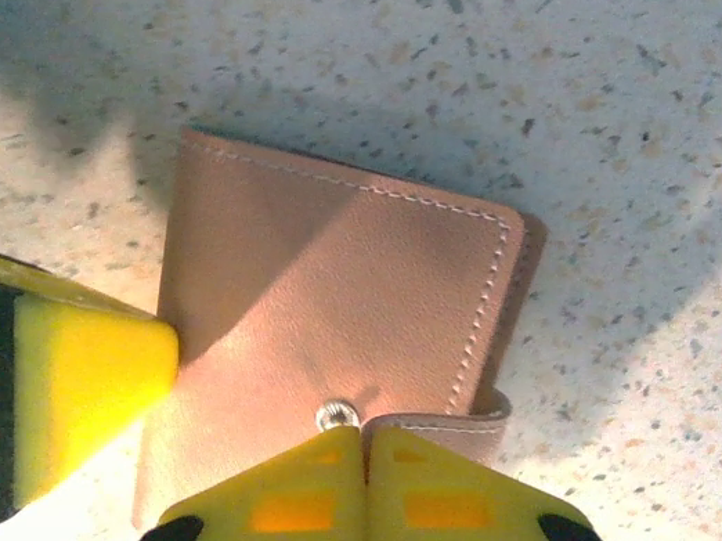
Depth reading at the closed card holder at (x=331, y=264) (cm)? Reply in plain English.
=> I'd say 10.9 centimetres.
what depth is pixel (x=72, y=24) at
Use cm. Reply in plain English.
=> Approximately 12.0 centimetres.
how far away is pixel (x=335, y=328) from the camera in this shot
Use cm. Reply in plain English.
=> It's 11.2 centimetres away.
